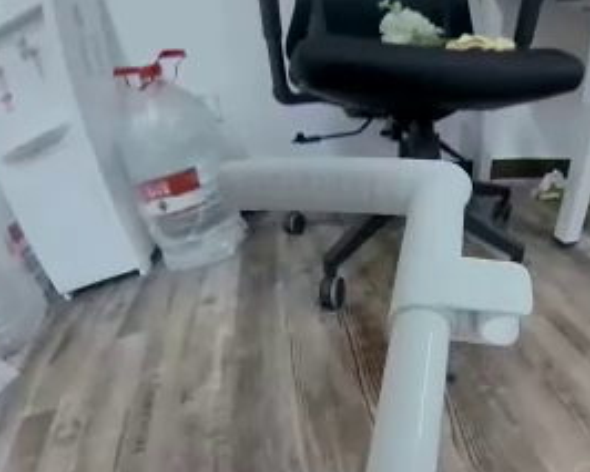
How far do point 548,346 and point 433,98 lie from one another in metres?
0.447

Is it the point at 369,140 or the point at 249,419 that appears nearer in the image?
the point at 249,419

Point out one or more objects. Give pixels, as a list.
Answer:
- clip [480,295]
- pole [411,397]
- white dispenser [41,96]

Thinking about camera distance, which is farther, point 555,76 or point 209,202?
point 209,202

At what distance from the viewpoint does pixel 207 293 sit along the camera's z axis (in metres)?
0.804

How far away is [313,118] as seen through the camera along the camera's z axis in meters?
1.124

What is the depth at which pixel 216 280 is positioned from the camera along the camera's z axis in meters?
0.852

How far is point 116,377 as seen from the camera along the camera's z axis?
610 millimetres

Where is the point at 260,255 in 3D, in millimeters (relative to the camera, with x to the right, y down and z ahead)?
(-91, 51, 920)

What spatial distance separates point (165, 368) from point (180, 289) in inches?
11.07

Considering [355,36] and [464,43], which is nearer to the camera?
[464,43]

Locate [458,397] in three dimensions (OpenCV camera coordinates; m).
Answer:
(0.226, 0.224, 0.396)

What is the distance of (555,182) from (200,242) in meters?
1.175

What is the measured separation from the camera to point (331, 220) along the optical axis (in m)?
1.047

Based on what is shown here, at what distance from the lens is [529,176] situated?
3.981 ft

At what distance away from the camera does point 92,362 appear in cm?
67.6

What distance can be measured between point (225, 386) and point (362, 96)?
495 millimetres

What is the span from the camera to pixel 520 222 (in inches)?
34.05
